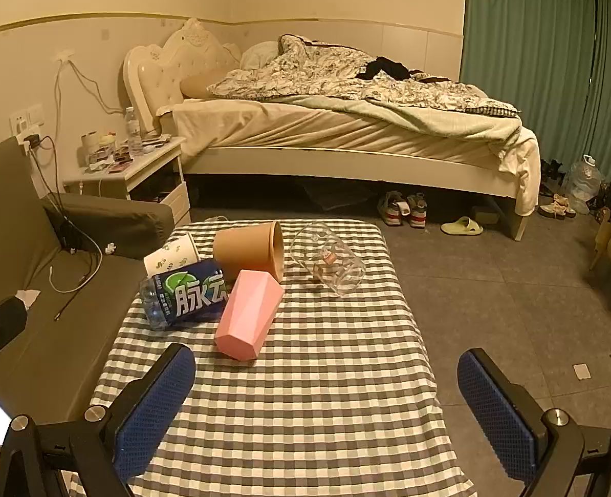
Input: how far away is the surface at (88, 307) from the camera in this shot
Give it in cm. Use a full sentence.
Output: Measured from the camera, the surface at (88, 307) is 68.4 cm away.
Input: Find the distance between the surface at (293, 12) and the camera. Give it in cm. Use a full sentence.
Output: Relative to the camera, the surface at (293, 12) sits at a depth of 224.4 cm.
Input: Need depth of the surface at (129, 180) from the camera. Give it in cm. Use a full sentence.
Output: The camera sees the surface at (129, 180) at a depth of 103.9 cm.
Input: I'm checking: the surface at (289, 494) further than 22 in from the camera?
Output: no
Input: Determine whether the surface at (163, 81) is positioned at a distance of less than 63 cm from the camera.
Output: no
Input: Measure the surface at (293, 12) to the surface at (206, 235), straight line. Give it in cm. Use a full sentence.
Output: distance from the surface at (293, 12) to the surface at (206, 235) is roughly 267.2 cm
